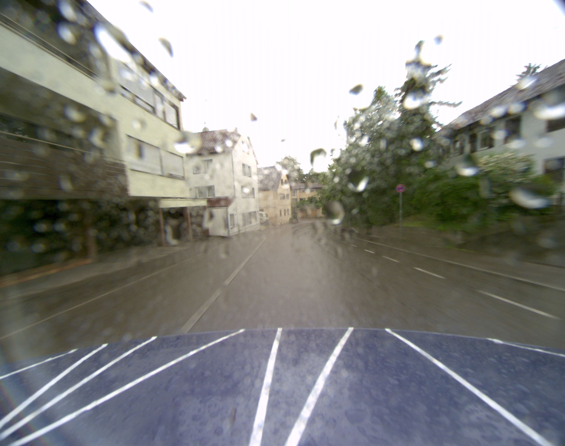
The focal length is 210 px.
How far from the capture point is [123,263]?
8.87m

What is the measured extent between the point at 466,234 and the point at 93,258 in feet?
49.1

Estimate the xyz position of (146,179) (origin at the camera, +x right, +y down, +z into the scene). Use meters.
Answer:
(-5.64, -1.82, 8.60)

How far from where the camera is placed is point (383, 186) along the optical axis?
43.1 feet

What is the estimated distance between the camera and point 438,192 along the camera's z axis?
29.7ft

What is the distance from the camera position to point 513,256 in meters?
6.76

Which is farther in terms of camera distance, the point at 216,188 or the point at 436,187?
the point at 216,188

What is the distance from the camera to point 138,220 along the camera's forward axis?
13.1 meters

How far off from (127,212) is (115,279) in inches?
290

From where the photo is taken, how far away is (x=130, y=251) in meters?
11.6

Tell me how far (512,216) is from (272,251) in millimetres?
10255

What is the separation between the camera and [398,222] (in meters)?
13.8

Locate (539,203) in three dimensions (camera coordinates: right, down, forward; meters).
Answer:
(10.48, -0.78, 8.67)

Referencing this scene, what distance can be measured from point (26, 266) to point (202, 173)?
51.7 ft

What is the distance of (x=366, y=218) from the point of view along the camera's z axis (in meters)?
17.5

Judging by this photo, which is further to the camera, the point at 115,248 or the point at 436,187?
the point at 115,248

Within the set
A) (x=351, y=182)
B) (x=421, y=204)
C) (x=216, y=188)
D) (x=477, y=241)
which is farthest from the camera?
(x=216, y=188)

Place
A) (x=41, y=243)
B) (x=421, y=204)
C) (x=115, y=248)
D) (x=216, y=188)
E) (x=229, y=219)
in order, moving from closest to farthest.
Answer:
(x=41, y=243)
(x=421, y=204)
(x=115, y=248)
(x=229, y=219)
(x=216, y=188)

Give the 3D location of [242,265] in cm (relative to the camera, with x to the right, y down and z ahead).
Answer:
(-149, 156, 776)

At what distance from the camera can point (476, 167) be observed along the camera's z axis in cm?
860

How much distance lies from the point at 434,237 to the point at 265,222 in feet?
87.9

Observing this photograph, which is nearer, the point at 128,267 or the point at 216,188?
the point at 128,267

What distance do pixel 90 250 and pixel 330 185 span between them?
65.3 ft
